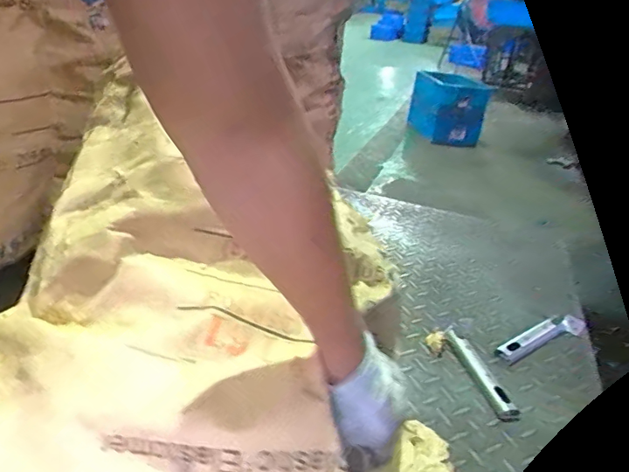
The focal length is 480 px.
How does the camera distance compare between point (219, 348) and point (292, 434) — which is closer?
point (292, 434)

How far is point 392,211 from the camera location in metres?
1.184

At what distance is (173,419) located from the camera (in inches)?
13.52

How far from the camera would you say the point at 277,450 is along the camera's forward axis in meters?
0.336

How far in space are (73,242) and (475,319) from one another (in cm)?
63.1

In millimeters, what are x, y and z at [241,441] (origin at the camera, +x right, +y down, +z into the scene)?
(-50, 142, 335)

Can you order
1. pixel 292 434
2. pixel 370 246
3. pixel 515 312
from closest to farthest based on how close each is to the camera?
pixel 292 434, pixel 370 246, pixel 515 312

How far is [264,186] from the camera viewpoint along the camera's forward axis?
0.995 feet

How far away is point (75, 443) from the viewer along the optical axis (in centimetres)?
35.2

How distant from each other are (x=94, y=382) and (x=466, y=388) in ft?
1.602

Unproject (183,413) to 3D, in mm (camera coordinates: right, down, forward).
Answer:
(-93, 126, 344)

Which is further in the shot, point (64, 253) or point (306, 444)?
point (64, 253)

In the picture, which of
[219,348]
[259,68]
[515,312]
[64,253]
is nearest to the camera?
[259,68]

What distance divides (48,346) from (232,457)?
0.605 ft

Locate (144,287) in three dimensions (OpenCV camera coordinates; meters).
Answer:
(-0.147, 0.044, 0.419)

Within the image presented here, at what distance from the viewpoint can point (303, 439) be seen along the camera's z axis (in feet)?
1.118

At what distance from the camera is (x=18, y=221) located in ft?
2.202

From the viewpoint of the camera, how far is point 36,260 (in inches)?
19.33

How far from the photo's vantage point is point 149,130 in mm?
473

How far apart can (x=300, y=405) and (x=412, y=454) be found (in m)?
0.261

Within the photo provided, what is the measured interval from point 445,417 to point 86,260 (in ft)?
1.524

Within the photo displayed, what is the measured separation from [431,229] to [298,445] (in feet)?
2.695

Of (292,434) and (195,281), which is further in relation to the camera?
(195,281)
